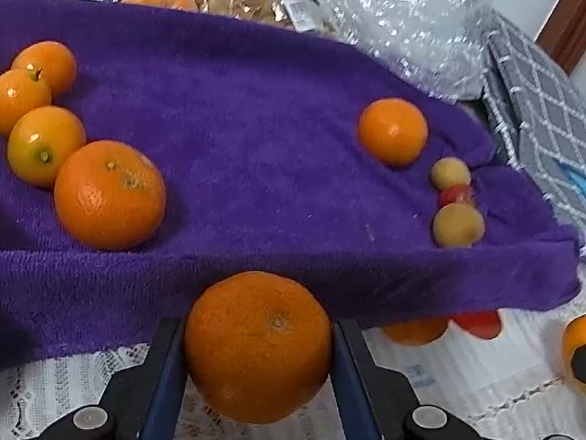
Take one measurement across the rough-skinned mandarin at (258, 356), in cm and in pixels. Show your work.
Real size ≈ 4.0 cm
Edge pixels: (258, 271), (258, 424)
Size in the image = 424 − 271 = 153 px
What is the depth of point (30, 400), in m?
0.119
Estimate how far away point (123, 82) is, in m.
0.252
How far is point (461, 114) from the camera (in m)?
0.303
